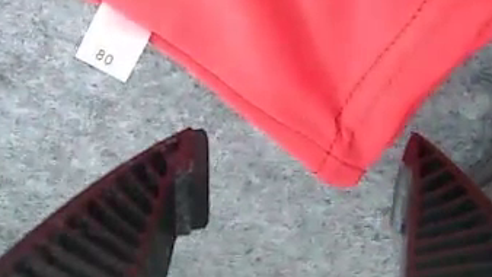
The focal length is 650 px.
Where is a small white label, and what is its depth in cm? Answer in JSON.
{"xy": [114, 43], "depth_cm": 19.5}
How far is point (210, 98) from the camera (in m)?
0.20
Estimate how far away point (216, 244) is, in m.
0.24
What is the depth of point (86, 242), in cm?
9.7
